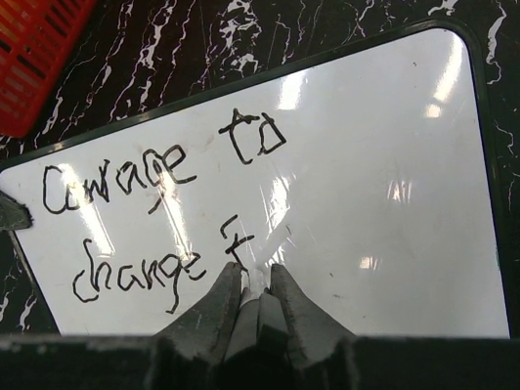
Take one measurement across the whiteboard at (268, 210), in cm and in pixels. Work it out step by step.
Real size ~ 28.9 cm
Endpoints: (20, 245), (487, 180)
Size in the image = sqrt((487 - 20)**2 + (245 - 180)**2) = 472 px
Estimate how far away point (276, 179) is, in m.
0.21
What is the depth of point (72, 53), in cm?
49.1
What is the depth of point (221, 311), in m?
0.11
